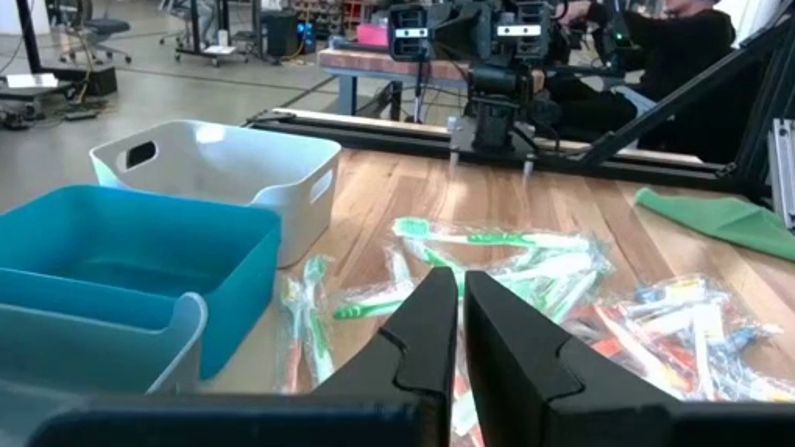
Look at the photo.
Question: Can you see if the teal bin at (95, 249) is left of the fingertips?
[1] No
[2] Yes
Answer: 2

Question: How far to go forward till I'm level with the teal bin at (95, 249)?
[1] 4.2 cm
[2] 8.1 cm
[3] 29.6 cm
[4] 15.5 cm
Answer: 3

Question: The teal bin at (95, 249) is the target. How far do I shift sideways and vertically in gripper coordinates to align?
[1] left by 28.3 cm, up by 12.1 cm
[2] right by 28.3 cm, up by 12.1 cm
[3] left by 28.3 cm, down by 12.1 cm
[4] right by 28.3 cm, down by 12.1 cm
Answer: 3

